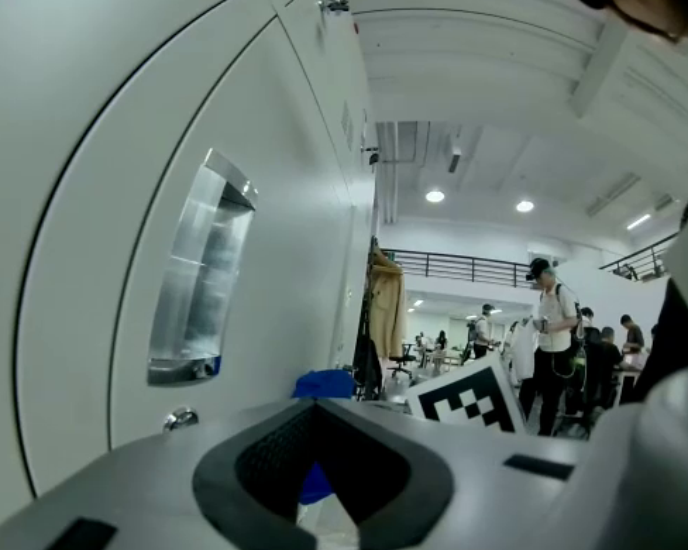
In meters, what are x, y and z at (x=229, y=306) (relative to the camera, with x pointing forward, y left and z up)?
(0.101, 0.060, -0.016)

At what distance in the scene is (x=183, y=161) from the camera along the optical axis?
0.220 feet

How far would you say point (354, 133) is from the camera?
37.8 centimetres

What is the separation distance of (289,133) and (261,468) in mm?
205

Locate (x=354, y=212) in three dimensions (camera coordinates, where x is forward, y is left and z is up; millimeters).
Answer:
(404, -21, 120)

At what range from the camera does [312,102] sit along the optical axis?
18.3 cm

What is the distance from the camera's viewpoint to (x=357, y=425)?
2.93 inches

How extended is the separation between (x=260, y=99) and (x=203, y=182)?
0.250ft

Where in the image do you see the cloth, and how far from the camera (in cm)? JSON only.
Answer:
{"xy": [324, 384], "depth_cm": 18.7}

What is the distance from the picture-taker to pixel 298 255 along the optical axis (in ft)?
0.60

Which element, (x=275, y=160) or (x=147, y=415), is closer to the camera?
(x=147, y=415)

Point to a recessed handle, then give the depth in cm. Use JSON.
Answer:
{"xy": [198, 275], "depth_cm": 8.0}

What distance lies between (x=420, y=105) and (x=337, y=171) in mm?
1581

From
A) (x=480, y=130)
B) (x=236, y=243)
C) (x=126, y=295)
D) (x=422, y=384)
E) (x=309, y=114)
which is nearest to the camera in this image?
(x=126, y=295)

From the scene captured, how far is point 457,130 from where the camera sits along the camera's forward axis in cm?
342.7

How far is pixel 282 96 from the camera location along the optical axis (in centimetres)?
13.1

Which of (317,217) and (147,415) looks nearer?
(147,415)

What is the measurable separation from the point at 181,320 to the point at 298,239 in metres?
0.12

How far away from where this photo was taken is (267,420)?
72mm
